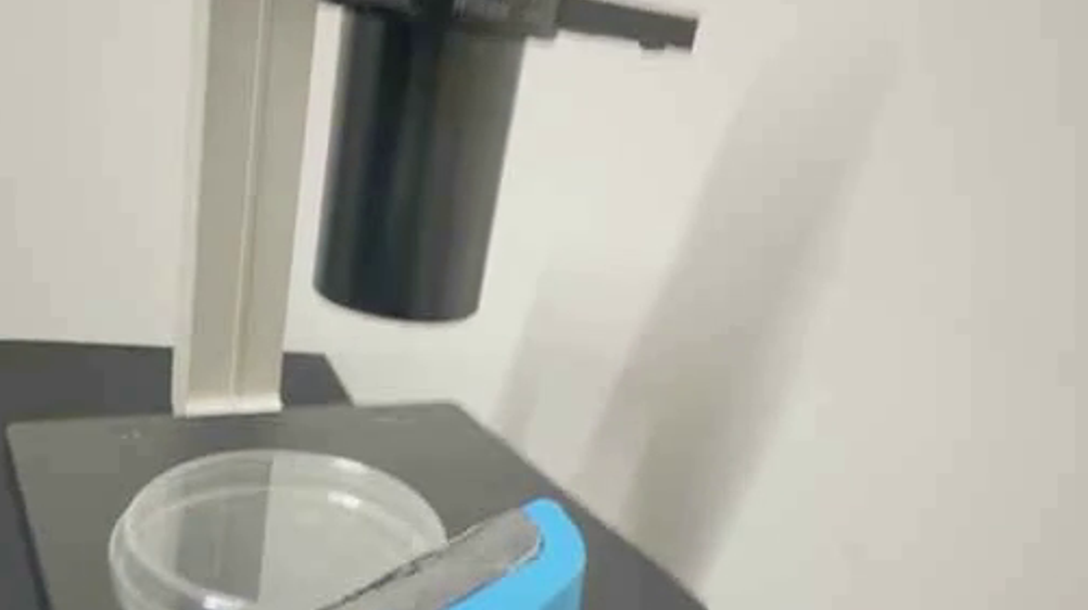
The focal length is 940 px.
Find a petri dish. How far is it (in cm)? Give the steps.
Location: (237, 543)
Edges: (114, 581), (416, 491)
Size in the image = √((416 - 114)² + (581 - 491)²) = 315 px
Real size ≈ 8.9 cm
Distance = focal length × real size / size in the image = 940 × 8.9 / 315 = 26.6 cm
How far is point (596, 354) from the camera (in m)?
0.459
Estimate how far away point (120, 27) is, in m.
0.804
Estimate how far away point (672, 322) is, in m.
0.407
